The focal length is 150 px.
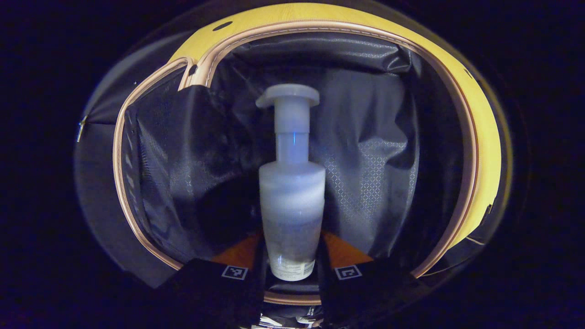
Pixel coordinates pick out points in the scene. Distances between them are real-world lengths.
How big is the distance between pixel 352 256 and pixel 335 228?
0.199 ft

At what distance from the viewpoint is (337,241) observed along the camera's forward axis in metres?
0.091

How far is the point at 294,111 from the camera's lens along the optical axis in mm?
78

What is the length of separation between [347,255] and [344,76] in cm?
17.0

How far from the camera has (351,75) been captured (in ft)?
0.372

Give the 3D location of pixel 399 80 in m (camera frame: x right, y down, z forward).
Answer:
(0.117, -0.111, 0.105)

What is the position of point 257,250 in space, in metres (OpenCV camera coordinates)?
(-0.025, 0.061, 0.079)

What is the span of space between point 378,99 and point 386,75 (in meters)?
0.042

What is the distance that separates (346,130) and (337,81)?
0.190 feet

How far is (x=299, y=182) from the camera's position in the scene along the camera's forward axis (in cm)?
7.4

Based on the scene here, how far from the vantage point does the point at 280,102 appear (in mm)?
77

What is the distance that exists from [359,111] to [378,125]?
2.3 centimetres

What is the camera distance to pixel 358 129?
121 millimetres

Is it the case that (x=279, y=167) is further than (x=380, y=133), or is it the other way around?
(x=380, y=133)

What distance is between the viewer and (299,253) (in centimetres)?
8.1

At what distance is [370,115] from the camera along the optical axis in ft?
0.388

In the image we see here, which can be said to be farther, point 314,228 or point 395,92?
point 395,92

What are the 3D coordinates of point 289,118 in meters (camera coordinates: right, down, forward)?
(-0.004, -0.031, 0.078)

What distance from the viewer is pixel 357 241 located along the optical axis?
13.3cm

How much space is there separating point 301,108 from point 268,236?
9.3cm

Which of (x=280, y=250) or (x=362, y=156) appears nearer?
(x=280, y=250)
